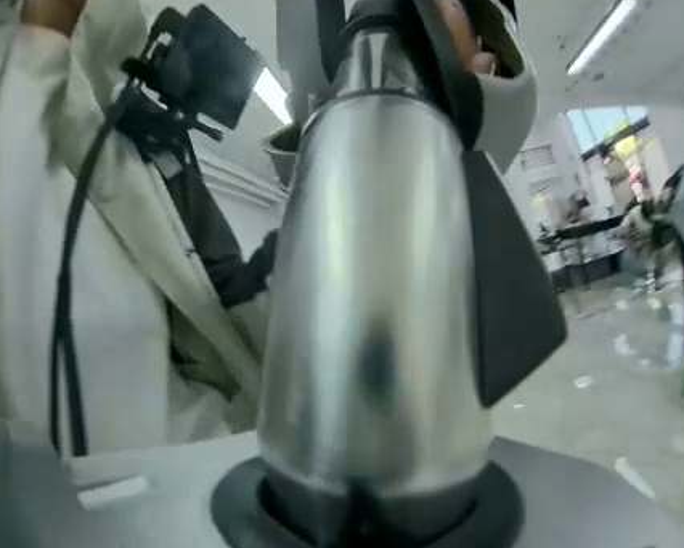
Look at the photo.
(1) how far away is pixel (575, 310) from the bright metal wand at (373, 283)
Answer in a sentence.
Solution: My estimate is 3.04 meters.
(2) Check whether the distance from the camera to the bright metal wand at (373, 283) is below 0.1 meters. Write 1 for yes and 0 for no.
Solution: 1
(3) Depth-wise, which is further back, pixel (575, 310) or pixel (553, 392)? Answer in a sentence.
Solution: That would be pixel (575, 310).
